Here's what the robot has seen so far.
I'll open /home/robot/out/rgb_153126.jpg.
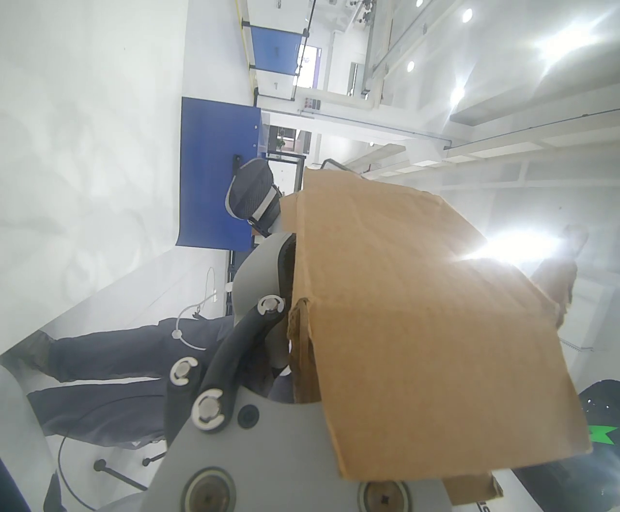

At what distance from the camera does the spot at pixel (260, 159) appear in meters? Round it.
0.2 m.

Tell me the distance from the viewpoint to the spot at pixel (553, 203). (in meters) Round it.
3.6 m.

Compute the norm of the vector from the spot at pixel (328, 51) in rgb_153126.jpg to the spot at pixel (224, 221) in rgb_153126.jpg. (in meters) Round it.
6.8 m.

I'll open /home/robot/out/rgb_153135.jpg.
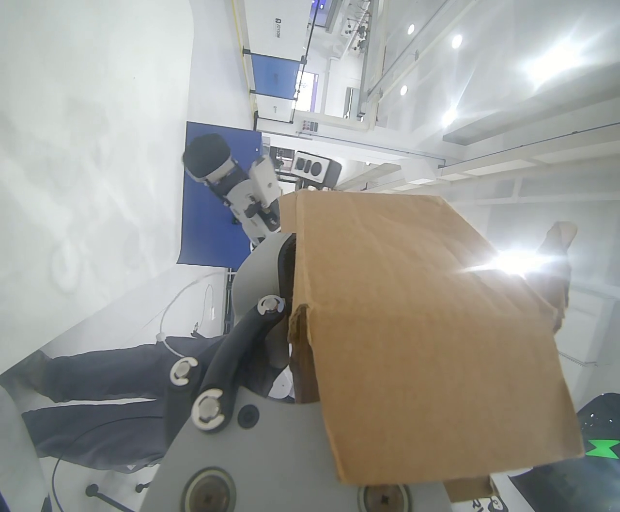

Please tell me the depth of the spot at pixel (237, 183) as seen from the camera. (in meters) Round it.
0.3 m.

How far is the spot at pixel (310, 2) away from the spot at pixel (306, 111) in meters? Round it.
2.8 m.

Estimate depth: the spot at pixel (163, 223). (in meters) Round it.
0.5 m.

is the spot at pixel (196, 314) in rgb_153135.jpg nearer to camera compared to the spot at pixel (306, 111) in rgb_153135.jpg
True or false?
True.

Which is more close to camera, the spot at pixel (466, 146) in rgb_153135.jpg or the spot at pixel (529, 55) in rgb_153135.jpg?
The spot at pixel (529, 55) in rgb_153135.jpg.

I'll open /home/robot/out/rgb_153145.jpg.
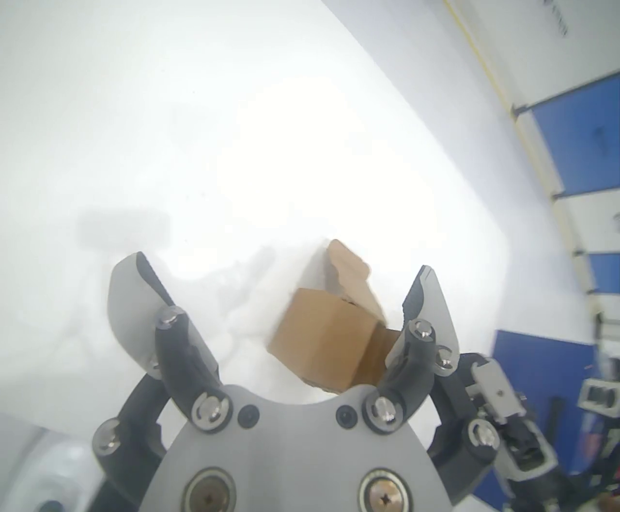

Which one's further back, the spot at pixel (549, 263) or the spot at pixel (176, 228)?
The spot at pixel (549, 263).

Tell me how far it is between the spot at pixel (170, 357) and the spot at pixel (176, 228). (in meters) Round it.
0.2 m.

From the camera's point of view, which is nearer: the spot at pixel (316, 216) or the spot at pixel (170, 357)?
The spot at pixel (170, 357).

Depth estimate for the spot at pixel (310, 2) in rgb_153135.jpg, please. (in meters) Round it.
2.7 m.

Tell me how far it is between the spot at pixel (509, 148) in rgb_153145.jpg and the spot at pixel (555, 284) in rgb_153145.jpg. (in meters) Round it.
2.0 m.

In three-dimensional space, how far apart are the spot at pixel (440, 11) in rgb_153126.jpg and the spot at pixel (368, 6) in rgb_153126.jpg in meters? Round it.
1.8 m.

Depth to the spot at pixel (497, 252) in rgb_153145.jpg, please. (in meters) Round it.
0.6 m.

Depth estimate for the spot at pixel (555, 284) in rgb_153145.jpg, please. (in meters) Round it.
2.8 m.

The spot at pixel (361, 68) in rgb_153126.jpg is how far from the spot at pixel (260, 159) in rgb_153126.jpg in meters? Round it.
7.2 m.

